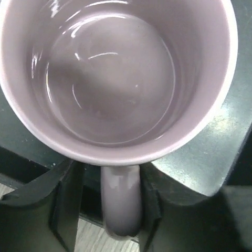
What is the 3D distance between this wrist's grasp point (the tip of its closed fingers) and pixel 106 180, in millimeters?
53

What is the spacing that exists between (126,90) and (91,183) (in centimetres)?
7.3

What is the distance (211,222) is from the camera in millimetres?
40

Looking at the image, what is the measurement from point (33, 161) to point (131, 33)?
0.12 meters

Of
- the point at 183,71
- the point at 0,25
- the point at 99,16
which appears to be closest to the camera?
the point at 0,25

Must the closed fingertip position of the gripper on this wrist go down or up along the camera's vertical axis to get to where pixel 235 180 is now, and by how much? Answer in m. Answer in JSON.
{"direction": "down", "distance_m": 0.022}

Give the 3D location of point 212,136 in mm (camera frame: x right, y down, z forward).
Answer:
(66, 8, 178)

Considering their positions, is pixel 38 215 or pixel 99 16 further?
pixel 99 16

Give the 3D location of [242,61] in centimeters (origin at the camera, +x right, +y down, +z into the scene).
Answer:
(8.8, -4.9, 17.8)

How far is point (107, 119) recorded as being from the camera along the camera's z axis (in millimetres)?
160

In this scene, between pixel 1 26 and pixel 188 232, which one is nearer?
pixel 188 232

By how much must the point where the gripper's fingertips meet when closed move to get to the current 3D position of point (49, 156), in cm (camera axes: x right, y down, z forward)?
(-4.4, 0.4, 1.6)

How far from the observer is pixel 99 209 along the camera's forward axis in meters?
0.15

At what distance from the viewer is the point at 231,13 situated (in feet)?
0.28

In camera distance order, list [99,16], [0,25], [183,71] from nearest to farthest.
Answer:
[0,25], [183,71], [99,16]

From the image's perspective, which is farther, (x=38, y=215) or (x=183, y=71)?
(x=183, y=71)

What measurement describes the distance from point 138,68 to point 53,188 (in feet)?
0.35

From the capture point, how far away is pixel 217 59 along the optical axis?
0.09 meters

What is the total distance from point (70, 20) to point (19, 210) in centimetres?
13.8

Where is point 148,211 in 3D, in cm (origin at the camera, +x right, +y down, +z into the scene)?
(0.8, 3.0, 7.9)

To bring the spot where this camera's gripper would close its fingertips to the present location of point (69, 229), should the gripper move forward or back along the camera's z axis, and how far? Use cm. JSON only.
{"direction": "back", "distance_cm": 5.3}

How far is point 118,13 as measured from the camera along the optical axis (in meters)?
0.15

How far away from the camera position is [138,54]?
158 millimetres

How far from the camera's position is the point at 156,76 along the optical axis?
15.9cm

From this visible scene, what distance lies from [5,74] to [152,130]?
0.325ft

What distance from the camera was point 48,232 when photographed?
0.210ft

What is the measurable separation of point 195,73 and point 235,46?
2.7 cm
